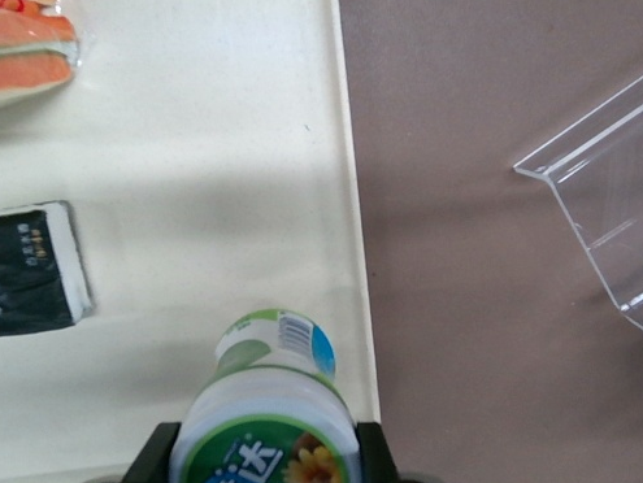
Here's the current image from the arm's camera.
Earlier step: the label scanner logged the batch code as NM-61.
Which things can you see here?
I can see a white and green container in a gripper, a black packet, a wrapped item with orange and white layers, a cream tray and a clear plastic piece.

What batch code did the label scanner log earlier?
The batch code logged was NM-61.

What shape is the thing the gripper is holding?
It is a rounded, bottle-like container with a circular lid.

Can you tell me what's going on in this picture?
A gripper holds a white and green container over the edge of a cream tray with packaged items on it, while a clear plastic object sits on the brown surface to the right.

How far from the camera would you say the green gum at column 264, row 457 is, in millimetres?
129 millimetres

